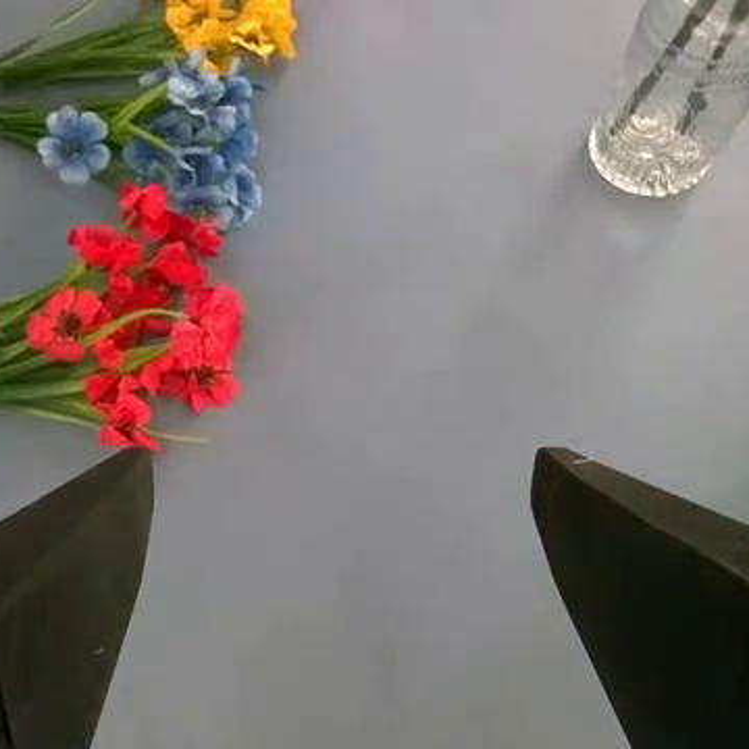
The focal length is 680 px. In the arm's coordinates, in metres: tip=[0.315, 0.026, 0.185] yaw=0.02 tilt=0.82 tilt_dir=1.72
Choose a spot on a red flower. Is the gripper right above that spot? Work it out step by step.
Red flower: at (71, 313)
Spot straight below the gripper: (386, 615)
Gap right in the picture ~ -0.135 m
Gap up in the picture ~ 0.126 m
Picture right, in the arm's axes = (cos(yaw), sin(yaw)) = (cos(0.02), sin(0.02)) = (1.000, 0.020)
Picture up, in the arm's axes = (-sin(yaw), cos(yaw)) = (-0.020, 1.000)
Move = gap right * picture right + gap up * picture up = -0.135 * (1.000, 0.020) + 0.126 * (-0.020, 1.000) = (-0.138, 0.123) m
Target = tip + move = (0.315, 0.026) + (-0.138, 0.123) = (0.177, 0.149) m
Distance to move = sqrt((-0.138)**2 + 0.123**2) = 0.185 m
Lined up (within 0.02 m)? 0.185 >= 0.02, so no
